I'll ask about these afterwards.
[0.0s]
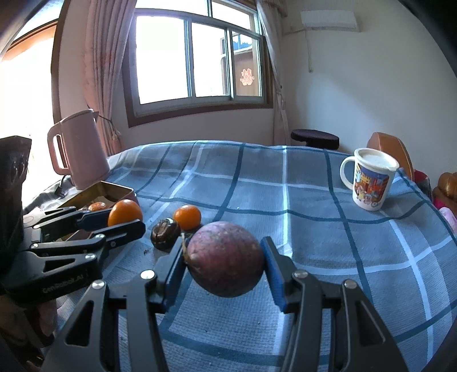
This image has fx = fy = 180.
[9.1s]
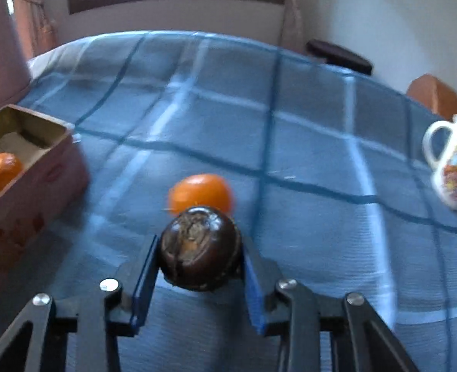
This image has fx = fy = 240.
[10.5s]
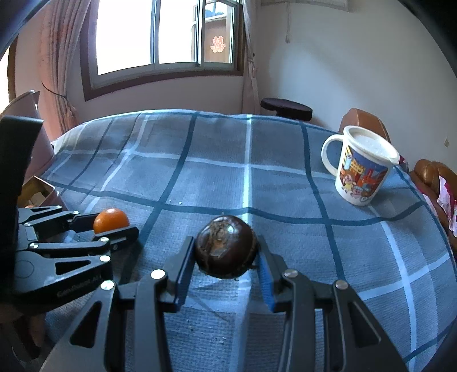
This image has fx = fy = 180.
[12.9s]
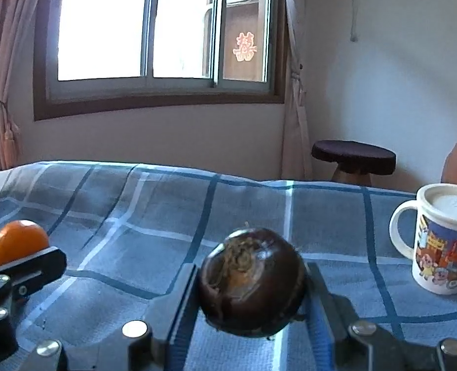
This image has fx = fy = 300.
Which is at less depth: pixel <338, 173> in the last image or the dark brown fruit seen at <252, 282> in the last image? dark brown fruit seen at <252, 282> in the last image
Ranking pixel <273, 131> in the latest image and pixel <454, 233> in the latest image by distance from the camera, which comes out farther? pixel <273, 131> in the latest image
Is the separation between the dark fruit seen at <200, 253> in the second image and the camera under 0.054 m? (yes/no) no
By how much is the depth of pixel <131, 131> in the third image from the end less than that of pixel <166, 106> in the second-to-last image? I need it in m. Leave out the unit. 1.097
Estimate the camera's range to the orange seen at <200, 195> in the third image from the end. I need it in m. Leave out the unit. 0.136
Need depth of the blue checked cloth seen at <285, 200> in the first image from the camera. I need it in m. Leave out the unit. 0.285
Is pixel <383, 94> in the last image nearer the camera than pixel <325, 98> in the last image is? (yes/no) yes
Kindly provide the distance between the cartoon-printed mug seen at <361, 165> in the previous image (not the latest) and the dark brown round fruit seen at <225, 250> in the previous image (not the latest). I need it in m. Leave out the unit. 0.205
